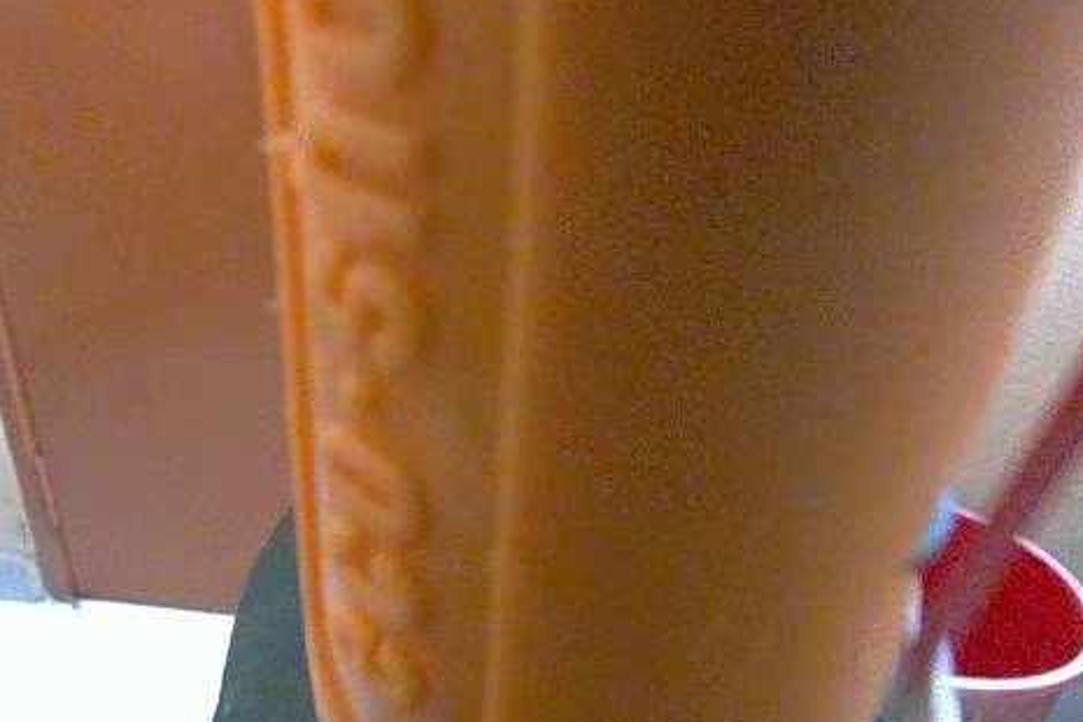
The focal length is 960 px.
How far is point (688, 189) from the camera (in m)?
0.05
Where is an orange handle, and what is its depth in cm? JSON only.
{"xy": [641, 282], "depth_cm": 5.2}
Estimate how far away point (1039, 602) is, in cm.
85.8
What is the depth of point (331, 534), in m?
0.07
